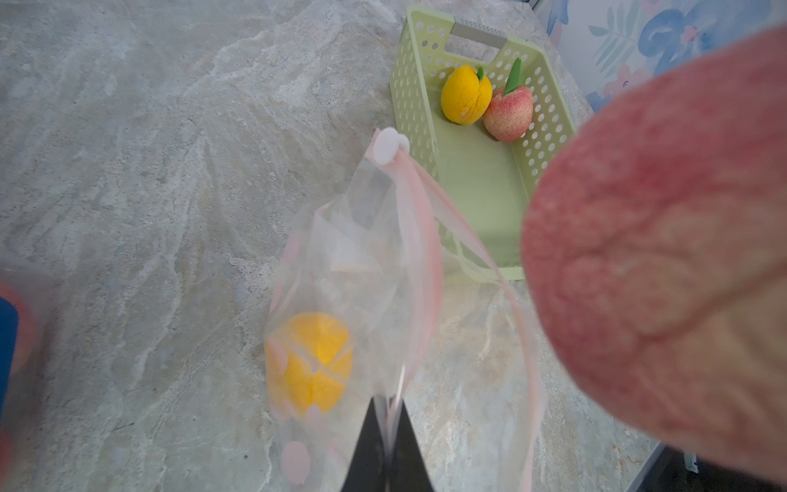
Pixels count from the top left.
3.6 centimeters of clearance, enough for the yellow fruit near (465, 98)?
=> No
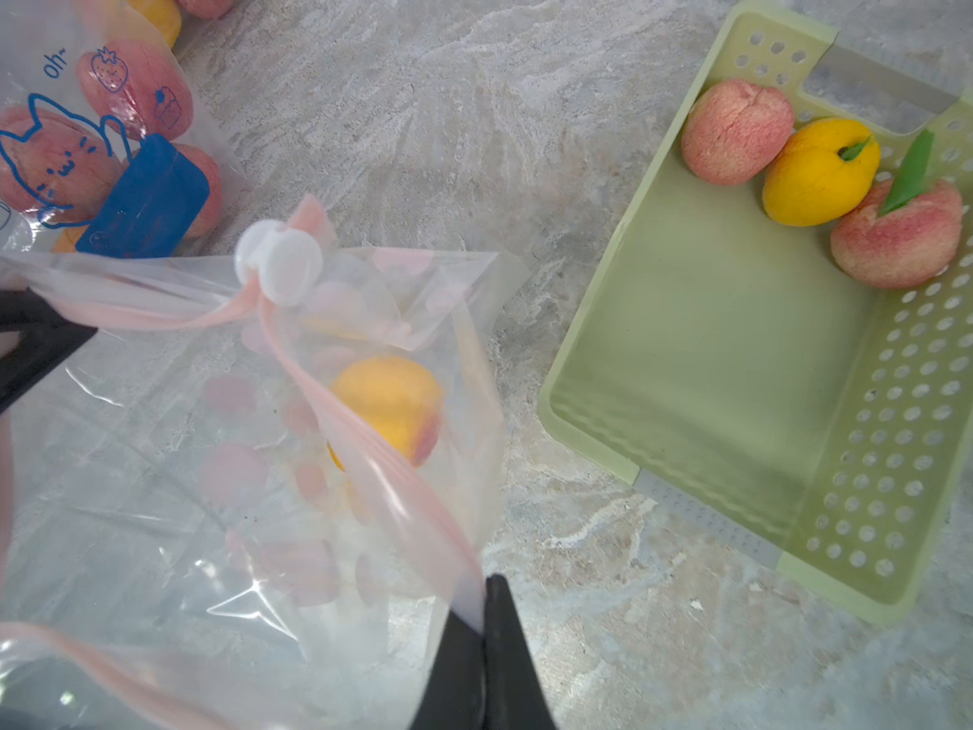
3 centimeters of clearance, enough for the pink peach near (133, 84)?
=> No
